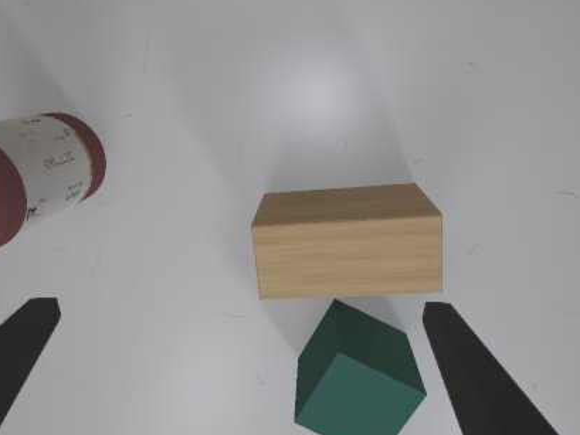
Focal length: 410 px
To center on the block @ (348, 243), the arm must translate right.
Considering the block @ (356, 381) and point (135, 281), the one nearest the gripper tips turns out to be the block @ (356, 381).
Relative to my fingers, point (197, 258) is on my left.
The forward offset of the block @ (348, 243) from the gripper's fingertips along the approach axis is 5.5 centimeters.
